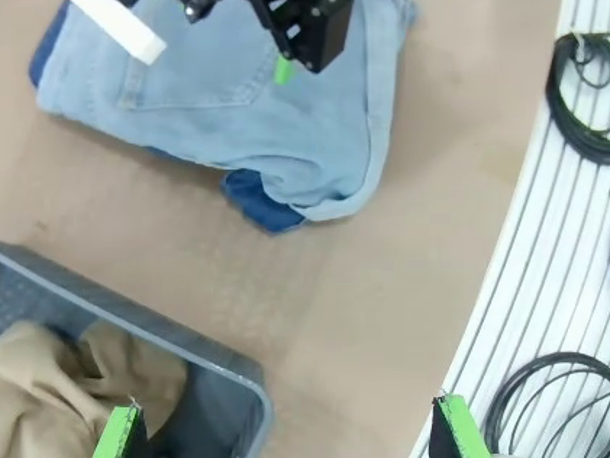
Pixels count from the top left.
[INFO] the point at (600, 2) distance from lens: 650 mm
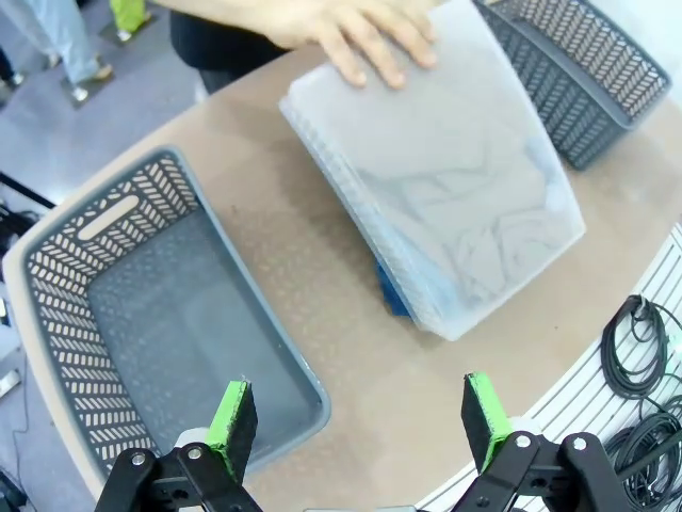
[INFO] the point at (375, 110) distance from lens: 300 mm
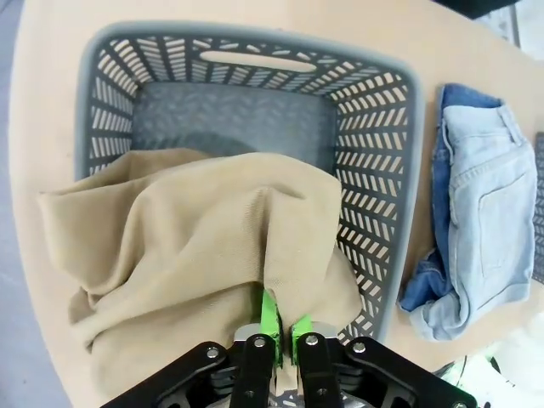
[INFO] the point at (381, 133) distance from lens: 235 mm
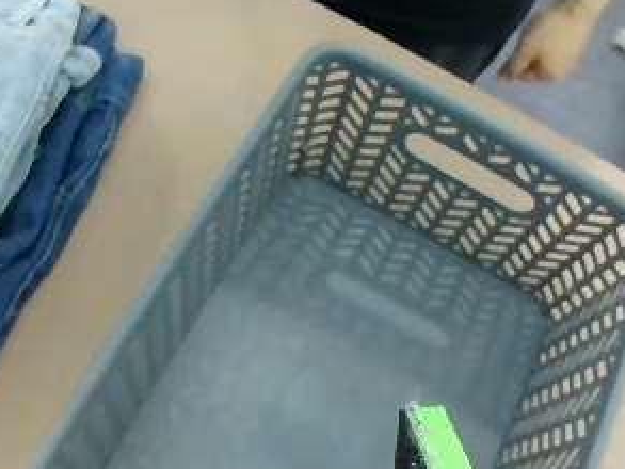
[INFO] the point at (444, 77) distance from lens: 572 mm
